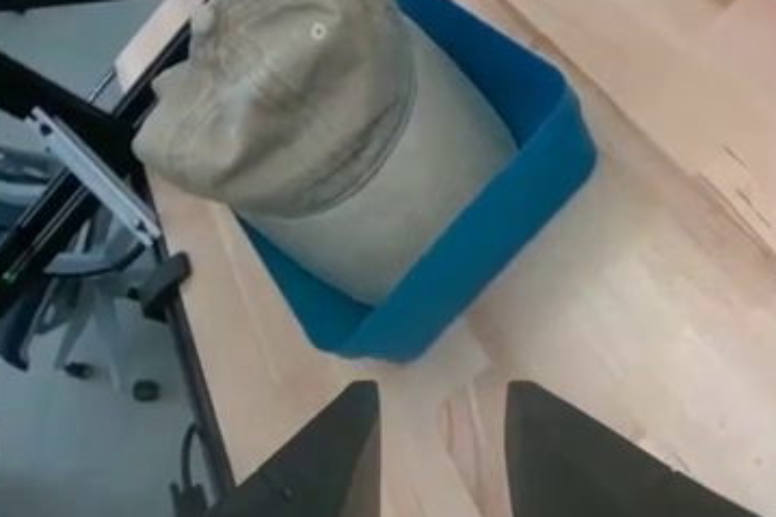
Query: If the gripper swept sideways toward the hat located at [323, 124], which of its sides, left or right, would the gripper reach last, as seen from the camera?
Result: left
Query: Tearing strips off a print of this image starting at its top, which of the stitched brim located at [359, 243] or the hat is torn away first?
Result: the hat
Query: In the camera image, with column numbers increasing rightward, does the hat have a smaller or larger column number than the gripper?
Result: smaller
